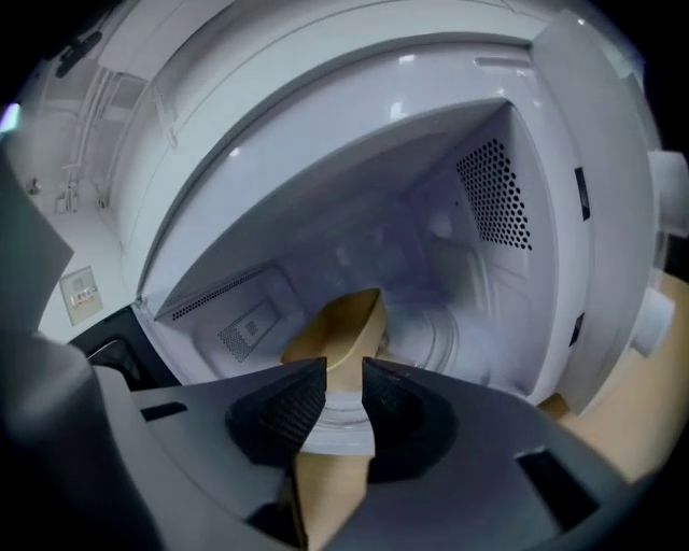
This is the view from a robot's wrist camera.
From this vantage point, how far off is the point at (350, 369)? Approximately 15.6cm.
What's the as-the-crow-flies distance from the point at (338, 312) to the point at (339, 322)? Approximately 1.8cm.
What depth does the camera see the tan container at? Approximately 28.0cm.
